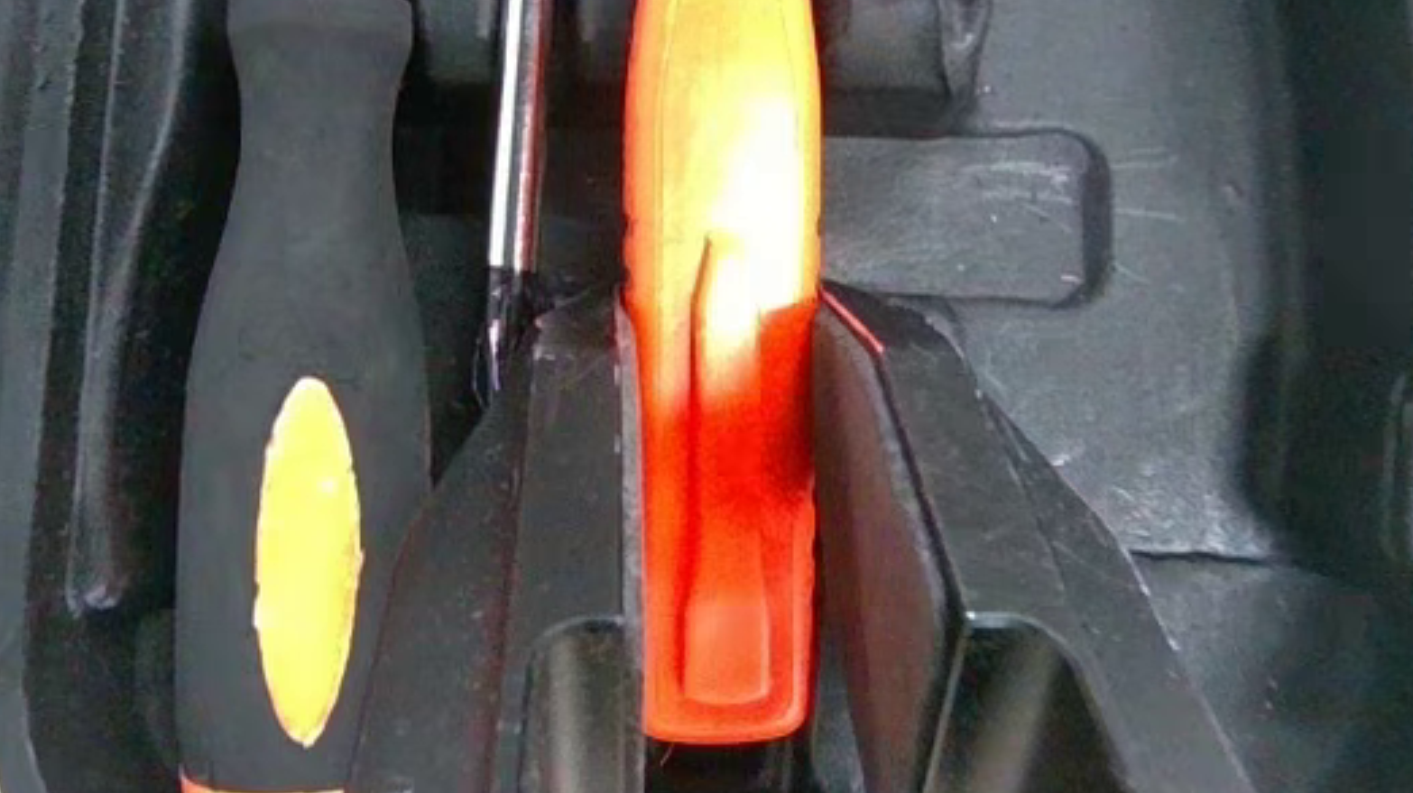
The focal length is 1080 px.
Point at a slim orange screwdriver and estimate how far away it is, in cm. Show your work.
Location: (718, 234)
Edge pixels: (626, 177), (818, 177)
Apparent size = 818 − 626 = 192 px
Physical size ≈ 1.6 cm
Depth = focal length × physical size / apparent size = 1080 × 1.6 / 192 = 9.0 cm
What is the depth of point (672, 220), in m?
0.09
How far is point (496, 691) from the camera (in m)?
0.06
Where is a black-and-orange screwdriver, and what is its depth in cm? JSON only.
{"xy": [301, 556], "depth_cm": 9.6}
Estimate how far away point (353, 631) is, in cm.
9.6
